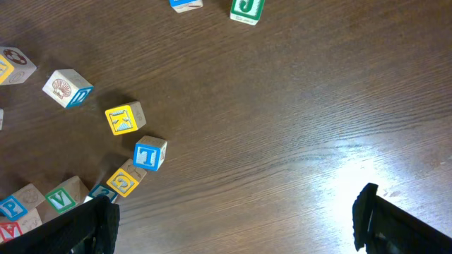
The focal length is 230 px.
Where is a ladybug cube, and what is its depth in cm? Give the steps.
Position in the image: (68, 87)
Opposite edges: (57, 101), (78, 74)
Apparent size = √((78 - 57)² + (101 - 74)²) = 34 px
Actual size ≈ 3.9 cm
Depth = focal length · actual size / apparent size = 230 · 3.9 / 34 = 26.4 cm
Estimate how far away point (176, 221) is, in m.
0.334
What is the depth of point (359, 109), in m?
0.287
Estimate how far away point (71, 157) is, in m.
0.308
